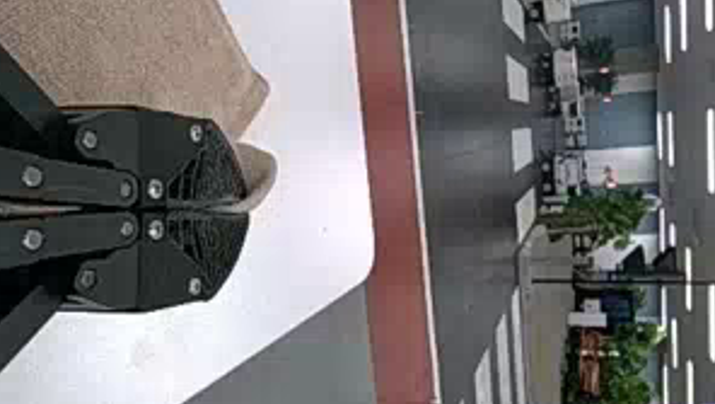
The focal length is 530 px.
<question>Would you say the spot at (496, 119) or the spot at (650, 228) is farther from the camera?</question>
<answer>The spot at (650, 228)</answer>
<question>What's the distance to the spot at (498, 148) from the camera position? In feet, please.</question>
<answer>18.8 feet</answer>
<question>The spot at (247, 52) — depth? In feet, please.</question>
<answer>1.4 feet</answer>
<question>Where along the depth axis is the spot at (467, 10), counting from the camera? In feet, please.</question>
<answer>15.2 feet</answer>
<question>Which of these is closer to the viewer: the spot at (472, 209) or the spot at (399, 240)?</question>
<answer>The spot at (399, 240)</answer>
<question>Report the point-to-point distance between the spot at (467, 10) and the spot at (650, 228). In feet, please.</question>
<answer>37.2 feet</answer>
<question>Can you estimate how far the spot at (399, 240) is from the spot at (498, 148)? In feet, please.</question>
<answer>10.3 feet</answer>
